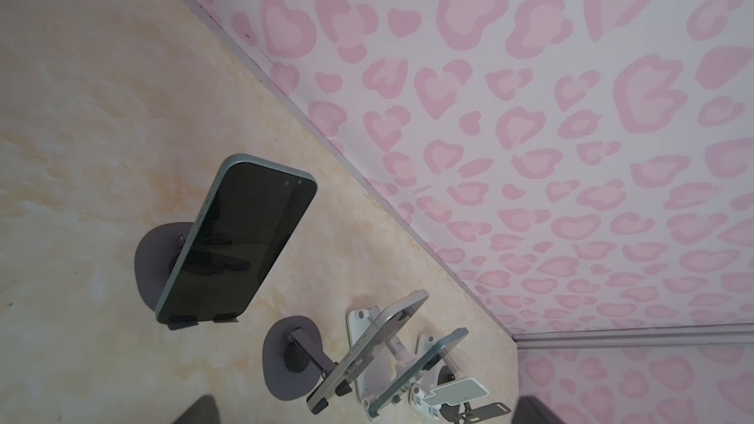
> Gripper needs clearance from the teal phone at 260,194. Right or left?
Right
> Destination is the grey round stand at 290,373. Moving the teal phone at 260,194 there: closer to the camera or farther from the camera?
Farther
> Looking at the picture, is the grey round stand at 290,373 to the right or to the left of the fingertips?
Left
> Which way does the grey round stand at 290,373 have to go in the picture to reach the teal phone at 260,194? Up or down?
Up
